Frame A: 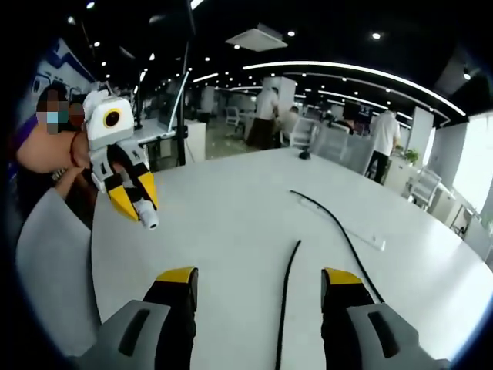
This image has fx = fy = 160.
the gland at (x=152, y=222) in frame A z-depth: 14.6 cm
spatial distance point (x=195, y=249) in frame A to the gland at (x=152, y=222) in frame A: 17.0 cm
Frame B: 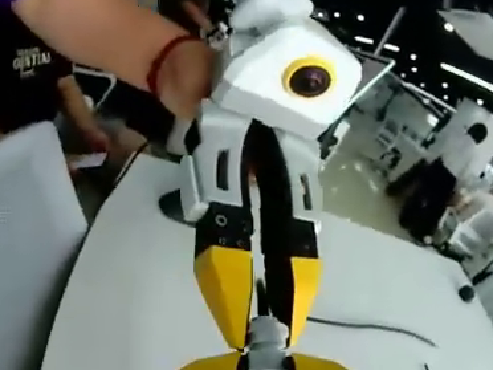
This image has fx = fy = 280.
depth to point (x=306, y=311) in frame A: 20.0 cm
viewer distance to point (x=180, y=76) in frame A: 49.8 cm
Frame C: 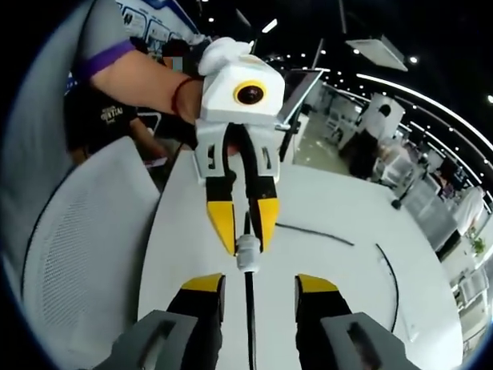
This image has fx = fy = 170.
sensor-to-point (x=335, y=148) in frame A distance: 105.4 cm
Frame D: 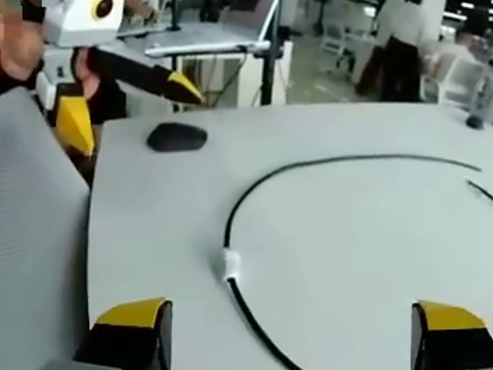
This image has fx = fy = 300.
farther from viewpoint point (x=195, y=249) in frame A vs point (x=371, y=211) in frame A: Point (x=371, y=211) in frame A
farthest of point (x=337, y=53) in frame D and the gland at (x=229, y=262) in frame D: Point (x=337, y=53) in frame D
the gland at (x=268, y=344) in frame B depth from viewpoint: 10.5 cm
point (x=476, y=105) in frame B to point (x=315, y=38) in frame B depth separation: 343.9 cm
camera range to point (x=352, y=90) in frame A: 394.0 cm
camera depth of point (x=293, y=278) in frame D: 27.1 cm
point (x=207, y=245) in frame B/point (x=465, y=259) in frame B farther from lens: Point (x=465, y=259) in frame B
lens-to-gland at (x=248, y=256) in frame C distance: 13.1 cm
